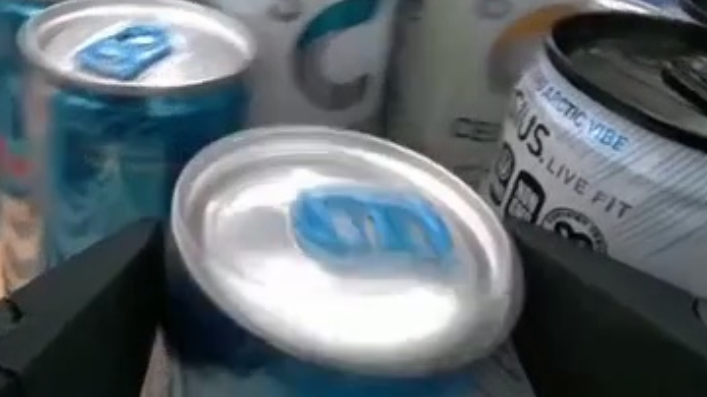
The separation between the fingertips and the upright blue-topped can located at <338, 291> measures 0.02 m.
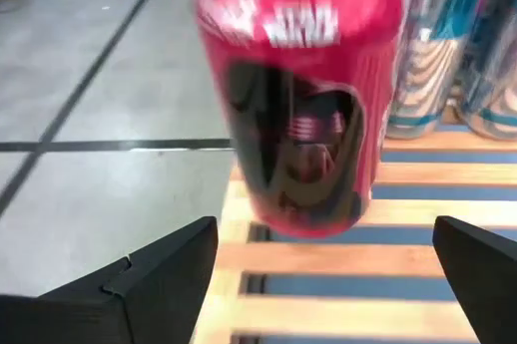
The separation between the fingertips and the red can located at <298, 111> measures 0.04 m.
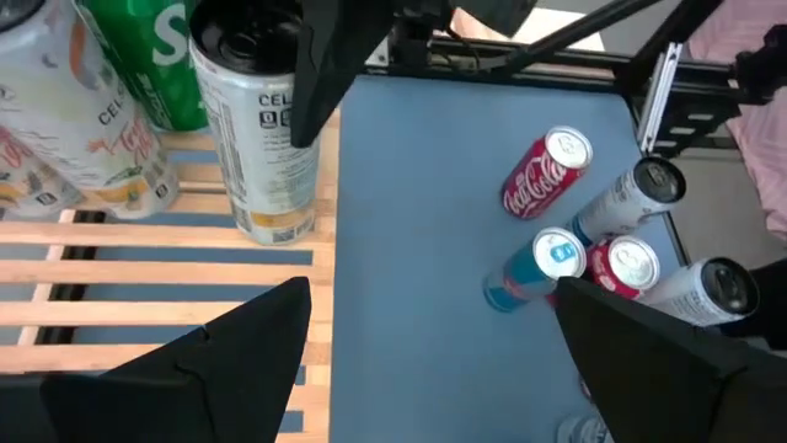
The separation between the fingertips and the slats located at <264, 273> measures 0.20 m.
